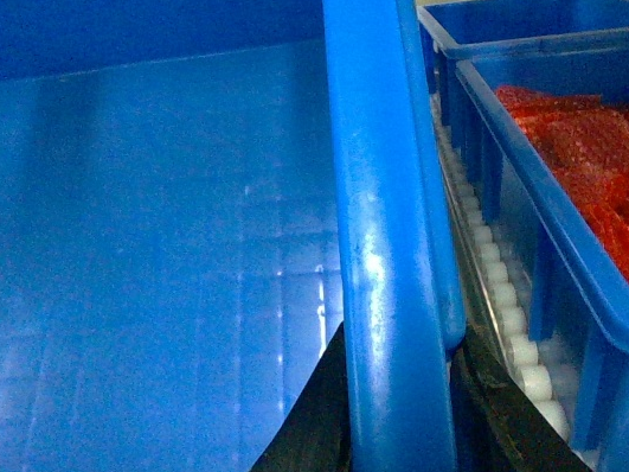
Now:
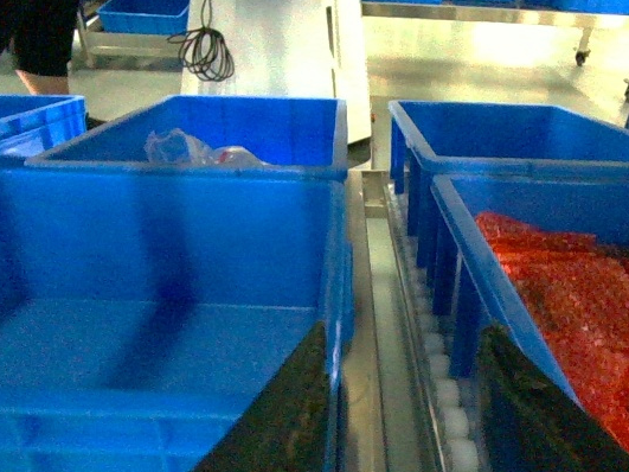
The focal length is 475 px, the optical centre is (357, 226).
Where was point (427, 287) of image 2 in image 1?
[462, 164]
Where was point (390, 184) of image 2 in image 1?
hidden
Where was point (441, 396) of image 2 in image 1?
[477, 238]
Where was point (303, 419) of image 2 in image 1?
on the gripper
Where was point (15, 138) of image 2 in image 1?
hidden
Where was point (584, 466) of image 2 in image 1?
on the gripper
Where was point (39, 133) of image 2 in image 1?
hidden
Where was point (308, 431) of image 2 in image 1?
on the gripper
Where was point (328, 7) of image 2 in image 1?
out of view
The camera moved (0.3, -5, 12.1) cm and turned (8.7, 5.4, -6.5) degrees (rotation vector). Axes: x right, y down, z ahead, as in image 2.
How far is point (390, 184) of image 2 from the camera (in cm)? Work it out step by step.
Same point in image 1: hidden, so can't triangulate
Depth by eye ≈ 98.7 cm
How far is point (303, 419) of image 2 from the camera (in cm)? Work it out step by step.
Same point in image 1: it moves with the camera, so can't triangulate
Depth by eye ≈ 7.2 cm
